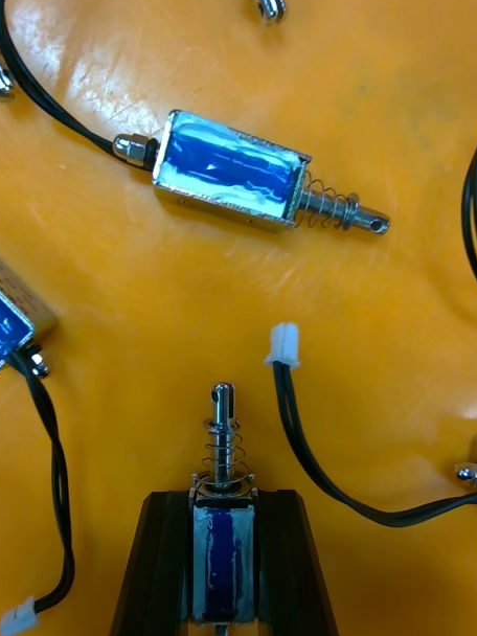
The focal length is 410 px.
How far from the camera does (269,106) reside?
0.311 ft

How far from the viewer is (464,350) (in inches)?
4.11

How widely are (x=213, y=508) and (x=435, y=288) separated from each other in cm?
7.4

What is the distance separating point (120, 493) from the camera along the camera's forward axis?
102 millimetres

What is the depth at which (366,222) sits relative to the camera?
0.09 meters

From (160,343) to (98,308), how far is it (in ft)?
0.06

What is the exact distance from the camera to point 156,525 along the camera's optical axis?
86mm

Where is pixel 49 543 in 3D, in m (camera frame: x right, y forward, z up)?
(-0.048, 0.103, -0.057)

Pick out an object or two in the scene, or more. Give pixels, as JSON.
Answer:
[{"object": "nearby cable", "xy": [297, 446]}]

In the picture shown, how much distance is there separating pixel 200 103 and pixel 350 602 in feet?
0.43

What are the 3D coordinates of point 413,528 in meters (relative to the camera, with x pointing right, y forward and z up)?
(0.046, 0.109, -0.055)

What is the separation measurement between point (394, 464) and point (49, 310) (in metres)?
0.09

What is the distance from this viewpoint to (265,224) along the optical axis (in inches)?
3.56

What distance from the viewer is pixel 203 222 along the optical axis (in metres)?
0.10

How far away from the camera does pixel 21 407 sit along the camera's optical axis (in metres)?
0.10

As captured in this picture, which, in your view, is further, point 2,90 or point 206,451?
point 206,451
